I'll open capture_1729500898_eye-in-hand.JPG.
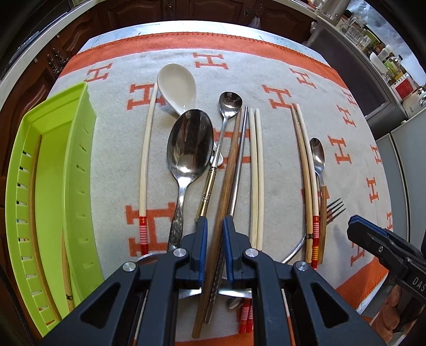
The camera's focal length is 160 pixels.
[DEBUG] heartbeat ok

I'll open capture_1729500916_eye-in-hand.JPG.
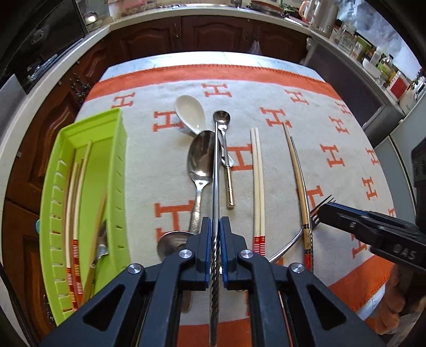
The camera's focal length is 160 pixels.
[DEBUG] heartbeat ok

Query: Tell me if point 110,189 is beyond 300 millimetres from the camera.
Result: no
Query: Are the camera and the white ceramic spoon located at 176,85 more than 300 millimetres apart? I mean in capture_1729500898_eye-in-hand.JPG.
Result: no
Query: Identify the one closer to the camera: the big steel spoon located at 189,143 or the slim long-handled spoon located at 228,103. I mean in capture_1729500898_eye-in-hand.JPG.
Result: the big steel spoon
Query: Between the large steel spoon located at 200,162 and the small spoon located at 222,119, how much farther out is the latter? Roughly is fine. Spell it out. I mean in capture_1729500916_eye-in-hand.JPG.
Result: forty-one millimetres
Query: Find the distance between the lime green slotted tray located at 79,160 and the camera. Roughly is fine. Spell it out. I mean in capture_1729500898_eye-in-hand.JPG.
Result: one hundred ten millimetres
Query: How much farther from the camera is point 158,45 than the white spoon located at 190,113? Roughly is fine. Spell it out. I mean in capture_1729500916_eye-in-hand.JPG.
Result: three hundred seventy-one millimetres
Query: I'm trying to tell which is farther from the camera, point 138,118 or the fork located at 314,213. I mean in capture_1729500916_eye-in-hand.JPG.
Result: point 138,118
